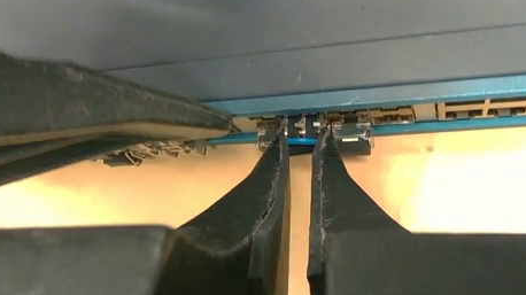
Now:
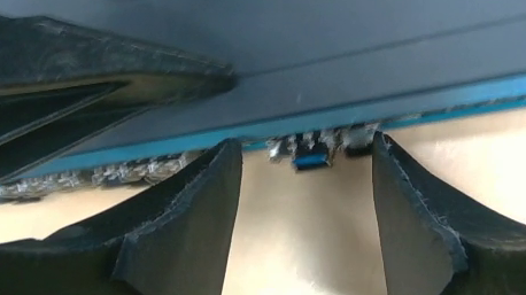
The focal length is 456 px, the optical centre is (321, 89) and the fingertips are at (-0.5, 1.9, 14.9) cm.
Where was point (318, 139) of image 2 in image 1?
[310, 124]
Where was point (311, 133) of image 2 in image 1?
[305, 117]
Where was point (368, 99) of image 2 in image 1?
[366, 85]
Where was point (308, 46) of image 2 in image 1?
[314, 32]
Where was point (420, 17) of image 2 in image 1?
[427, 15]
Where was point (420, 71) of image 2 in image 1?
[423, 67]
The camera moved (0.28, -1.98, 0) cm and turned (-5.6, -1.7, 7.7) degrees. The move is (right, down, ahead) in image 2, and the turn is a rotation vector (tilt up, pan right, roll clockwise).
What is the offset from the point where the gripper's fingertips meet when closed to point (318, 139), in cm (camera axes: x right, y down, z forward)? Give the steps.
Match in image 1: (310, 124)
Lens distortion: small
With the camera's turn undone = (310, 124) rotated by (5.6, 1.7, -7.7) degrees = (325, 80)
Disparity in y = 80 − 139 = -59 px
Pixels from centre = 80 − 89 = -9 px
Depth = (focal length × move down − pixels from centre × move ahead) / disparity = (456 × (-1.98) − (-9) × 0) / (-59) = (-902.88 − 0) / (-59) = -902.88 / (-59) = 15.3 cm
Right of the camera = (x − centre x) × depth / focal length = (318 − 321) × 15.3 / 456 = -0.1 cm
Down from the camera = (y − centre y) × depth / focal length = (139 − 89) × 15.3 / 456 = 1.7 cm
From the fingertips = (right, down, depth) − fingertips = (-0.1, 1.7, 15.3) − (-0.5, 1.9, 14.9) = (0.4, -0.2, 0.4) cm
Is that point where the fingertips would close? yes
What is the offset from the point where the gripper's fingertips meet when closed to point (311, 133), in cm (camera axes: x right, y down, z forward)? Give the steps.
Match in image 1: (305, 117)
Lens distortion: small
With the camera's turn undone = (305, 117) rotated by (5.6, 1.7, -7.7) degrees = (319, 73)
Disparity in y = 73 − 133 = -60 px
Pixels from centre = 73 − 89 = -16 px
Depth = (focal length × move down − pixels from centre × move ahead) / disparity = (456 × (-1.98) − (-16) × 0) / (-60) = (-902.88 − 0) / (-60) = -902.88 / (-60) = 15.0 cm
Right of the camera = (x − centre x) × depth / focal length = (311 − 321) × 15.0 / 456 = -0.3 cm
Down from the camera = (y − centre y) × depth / focal length = (133 − 89) × 15.0 / 456 = 1.4 cm
From the fingertips = (right, down, depth) − fingertips = (-0.3, 1.4, 15.0) − (-0.5, 1.9, 14.9) = (0.2, -0.5, 0.1) cm
Is that point where the fingertips would close? yes
